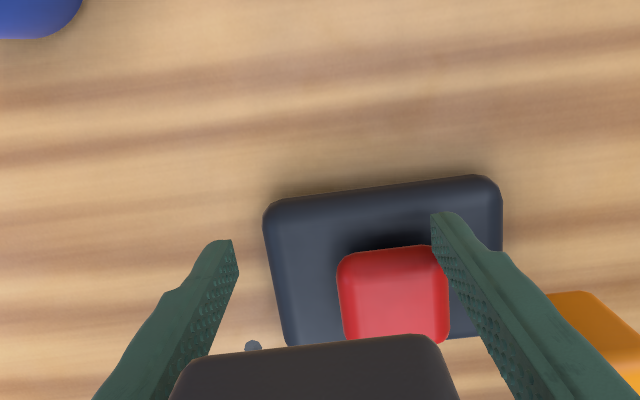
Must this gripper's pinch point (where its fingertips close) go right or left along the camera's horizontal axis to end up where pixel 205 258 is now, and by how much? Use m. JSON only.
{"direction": "left", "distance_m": 0.048}

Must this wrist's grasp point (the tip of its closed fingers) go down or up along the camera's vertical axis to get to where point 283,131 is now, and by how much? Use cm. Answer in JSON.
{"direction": "up", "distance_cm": 5.3}

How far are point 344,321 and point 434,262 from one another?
0.160 feet

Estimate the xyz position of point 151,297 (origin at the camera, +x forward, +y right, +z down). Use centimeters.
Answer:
(23.8, -9.9, 5.7)

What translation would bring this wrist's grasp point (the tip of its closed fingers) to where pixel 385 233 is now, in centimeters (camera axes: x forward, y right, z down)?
(2.5, 2.6, -0.3)

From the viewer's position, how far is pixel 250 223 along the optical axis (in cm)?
22.2

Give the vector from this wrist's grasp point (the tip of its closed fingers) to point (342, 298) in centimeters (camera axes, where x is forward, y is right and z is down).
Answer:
(1.2, 0.5, 2.5)

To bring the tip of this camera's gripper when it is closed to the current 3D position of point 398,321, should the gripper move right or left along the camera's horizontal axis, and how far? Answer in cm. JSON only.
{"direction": "right", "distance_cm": 3.0}

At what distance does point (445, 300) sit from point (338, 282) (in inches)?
1.87

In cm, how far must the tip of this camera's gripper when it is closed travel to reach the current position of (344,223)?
2.6

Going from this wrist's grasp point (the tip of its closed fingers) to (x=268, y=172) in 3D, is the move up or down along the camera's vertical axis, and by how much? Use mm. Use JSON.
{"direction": "up", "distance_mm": 33}

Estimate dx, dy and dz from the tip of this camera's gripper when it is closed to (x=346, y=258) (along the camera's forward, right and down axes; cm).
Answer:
(1.1, 0.7, 0.7)

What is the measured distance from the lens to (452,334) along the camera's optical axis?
0.21m

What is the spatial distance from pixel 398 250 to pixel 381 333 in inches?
1.50

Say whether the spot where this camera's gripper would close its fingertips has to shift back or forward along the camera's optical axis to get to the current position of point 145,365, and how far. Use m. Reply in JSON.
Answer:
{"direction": "back", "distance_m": 0.070}

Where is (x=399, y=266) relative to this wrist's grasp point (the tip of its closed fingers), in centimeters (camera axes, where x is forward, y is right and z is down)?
(0.4, 2.9, 1.0)

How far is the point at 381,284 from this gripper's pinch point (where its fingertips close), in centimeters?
2.8

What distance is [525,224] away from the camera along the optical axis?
0.723ft

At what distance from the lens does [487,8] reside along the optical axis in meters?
0.19

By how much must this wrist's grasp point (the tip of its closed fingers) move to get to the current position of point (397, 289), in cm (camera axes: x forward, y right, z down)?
(0.5, 2.8, 2.0)
